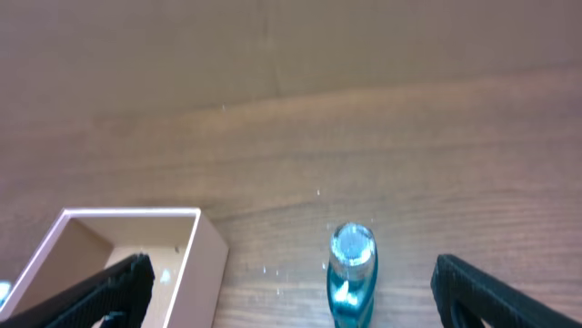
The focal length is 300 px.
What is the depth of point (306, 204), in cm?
43.1
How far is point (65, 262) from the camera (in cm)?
35.8
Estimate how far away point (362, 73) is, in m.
0.550
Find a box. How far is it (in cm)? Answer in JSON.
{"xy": [95, 236], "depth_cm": 40.5}
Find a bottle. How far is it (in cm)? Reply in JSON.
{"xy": [352, 268], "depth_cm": 19.6}
